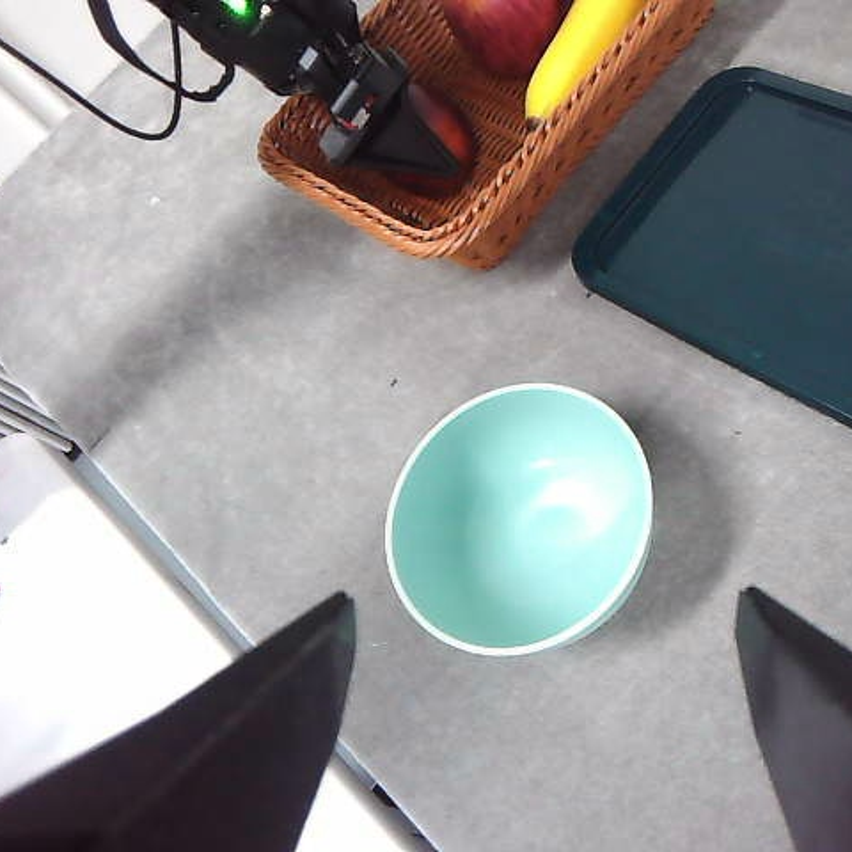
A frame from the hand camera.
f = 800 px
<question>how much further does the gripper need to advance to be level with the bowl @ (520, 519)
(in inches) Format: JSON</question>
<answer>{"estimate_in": 9}</answer>
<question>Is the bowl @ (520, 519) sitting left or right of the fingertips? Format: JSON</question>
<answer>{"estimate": "left"}</answer>
